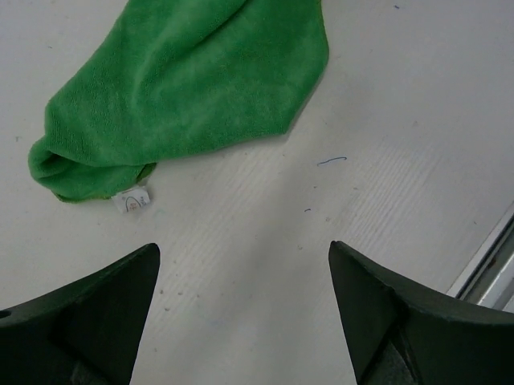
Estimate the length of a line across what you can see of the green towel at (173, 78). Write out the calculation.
Actual span ≈ 22.4 cm
Endpoints: (45, 125), (323, 24)
Span in the image = √((323 - 45)² + (125 - 24)²) = 296 px
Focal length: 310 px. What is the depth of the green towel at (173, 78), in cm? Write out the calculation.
Distance = focal length × actual span / span in the image = 310 × 22.4 / 296 = 23.5 cm
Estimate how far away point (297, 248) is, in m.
0.26
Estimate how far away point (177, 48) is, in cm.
24.2
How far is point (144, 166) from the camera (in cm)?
24.9
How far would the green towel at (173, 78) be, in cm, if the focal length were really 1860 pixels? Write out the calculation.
Distance = focal length × actual span / span in the image = 1860 × 22.4 / 296 = 140.8 cm
